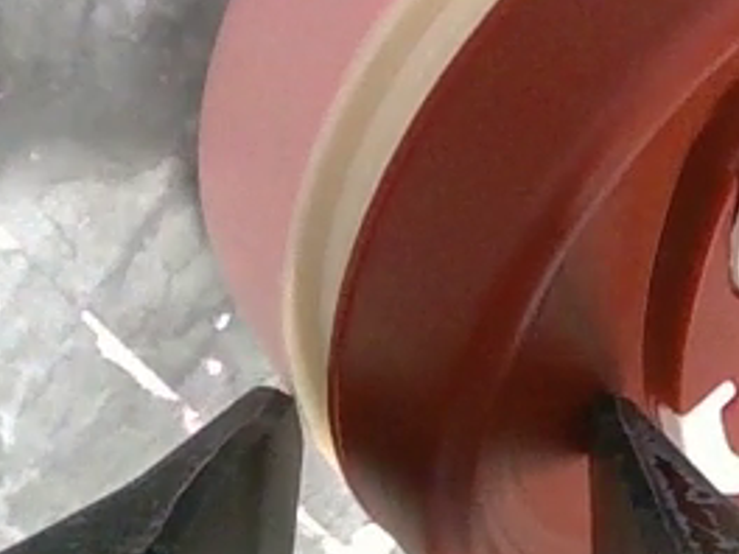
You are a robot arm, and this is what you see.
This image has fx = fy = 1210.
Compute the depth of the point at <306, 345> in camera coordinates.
13.9 centimetres from the camera.
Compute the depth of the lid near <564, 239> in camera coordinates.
11.4 centimetres from the camera.
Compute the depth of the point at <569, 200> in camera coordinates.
11.3 centimetres from the camera.
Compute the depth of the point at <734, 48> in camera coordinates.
11.1 centimetres from the camera.
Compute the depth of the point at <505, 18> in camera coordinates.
11.9 centimetres from the camera.
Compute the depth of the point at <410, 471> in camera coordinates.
12.8 centimetres from the camera.
